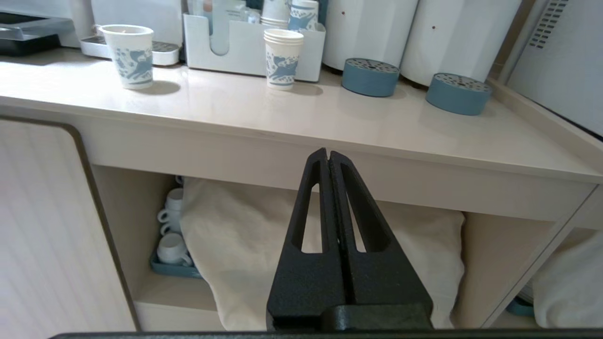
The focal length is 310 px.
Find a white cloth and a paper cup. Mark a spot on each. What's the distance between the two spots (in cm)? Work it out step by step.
White cloth: at (235, 213), depth ~ 75.4 cm
Paper cup: at (306, 15), depth ~ 61.2 cm
Gap across the image ~ 44.2 cm
Depth gap = 75.4 - 61.2 = 14.2 cm
Straight-line distance = sqrt(gap across the image**2 + depth gap**2) = sqrt(44.2**2 + 14.2**2) = 46.4 cm
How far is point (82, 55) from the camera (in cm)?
63.7
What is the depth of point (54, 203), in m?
0.54
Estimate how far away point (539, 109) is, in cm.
62.6
